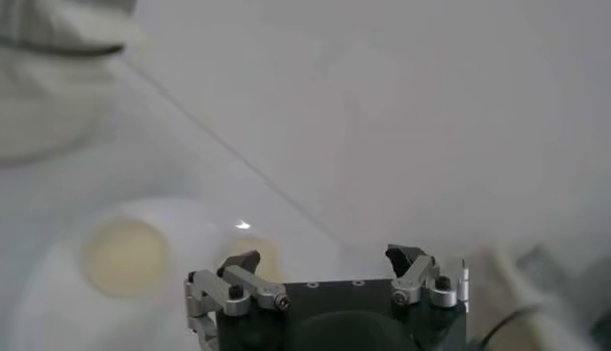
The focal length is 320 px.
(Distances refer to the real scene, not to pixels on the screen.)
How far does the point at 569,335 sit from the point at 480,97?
1.127 ft

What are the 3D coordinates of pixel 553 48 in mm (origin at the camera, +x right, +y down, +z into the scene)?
(351, -191, 446)

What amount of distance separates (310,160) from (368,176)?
0.379 feet

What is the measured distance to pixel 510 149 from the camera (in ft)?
1.668

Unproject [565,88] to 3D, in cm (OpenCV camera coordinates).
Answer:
(37.8, -13.7, 45.7)

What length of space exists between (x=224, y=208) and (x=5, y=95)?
0.969 ft

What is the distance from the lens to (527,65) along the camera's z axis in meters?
0.461

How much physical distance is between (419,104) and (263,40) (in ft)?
0.972

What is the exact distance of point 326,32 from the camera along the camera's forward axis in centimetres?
52.9

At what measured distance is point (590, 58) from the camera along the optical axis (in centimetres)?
43.8

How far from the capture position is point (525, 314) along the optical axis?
40.5 cm

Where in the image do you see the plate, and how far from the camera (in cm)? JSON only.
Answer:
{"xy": [56, 285], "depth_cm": 26.6}

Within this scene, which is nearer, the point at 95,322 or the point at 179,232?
the point at 95,322

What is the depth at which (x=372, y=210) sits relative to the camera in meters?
0.620

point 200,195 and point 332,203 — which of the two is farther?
point 332,203

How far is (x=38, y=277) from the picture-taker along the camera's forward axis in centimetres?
26.0

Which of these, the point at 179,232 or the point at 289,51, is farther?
the point at 289,51

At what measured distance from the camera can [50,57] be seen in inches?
10.94
